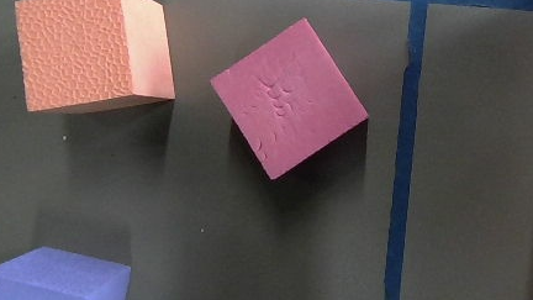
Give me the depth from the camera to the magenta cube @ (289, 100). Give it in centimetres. 29.3
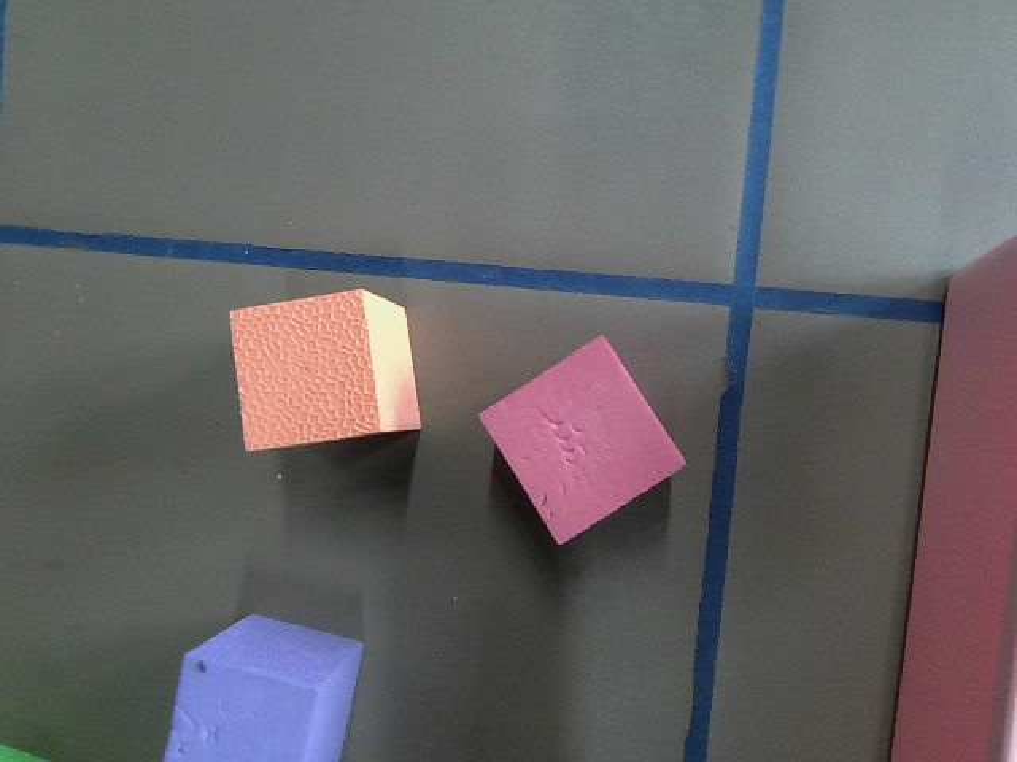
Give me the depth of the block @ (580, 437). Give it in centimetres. 29.1
